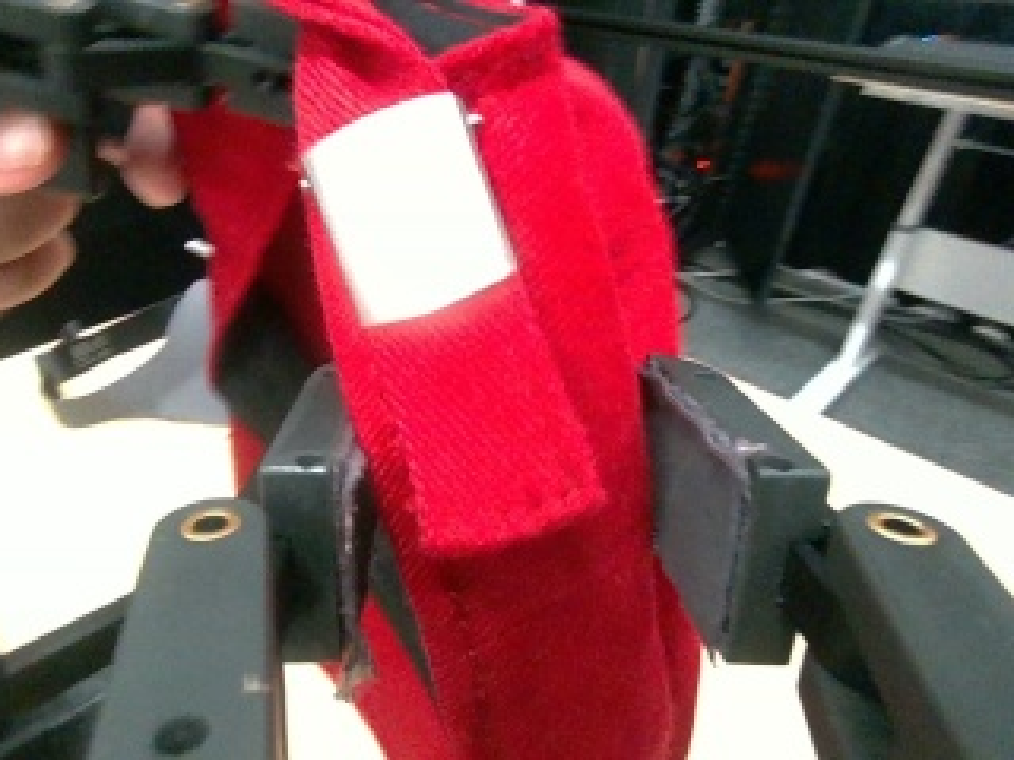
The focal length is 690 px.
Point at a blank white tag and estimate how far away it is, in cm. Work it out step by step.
Pixel: (407, 204)
Opposite edges: (372, 116), (440, 310)
Span in pixels = sqrt((440 - 372)^2 + (310 - 116)^2) = 206 px
True span: about 2.9 cm
Depth = focal length * true span / span in pixels = 690 * 2.9 / 206 = 9.7 cm
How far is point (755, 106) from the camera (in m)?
1.940
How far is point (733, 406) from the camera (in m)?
0.084
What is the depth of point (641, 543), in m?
0.108
